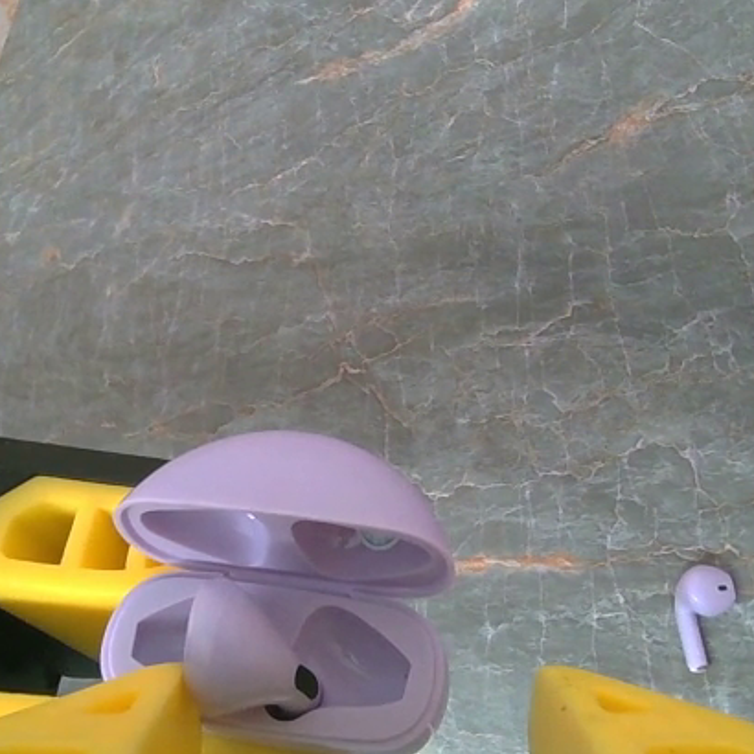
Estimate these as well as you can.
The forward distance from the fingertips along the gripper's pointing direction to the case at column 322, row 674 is 7 millimeters.
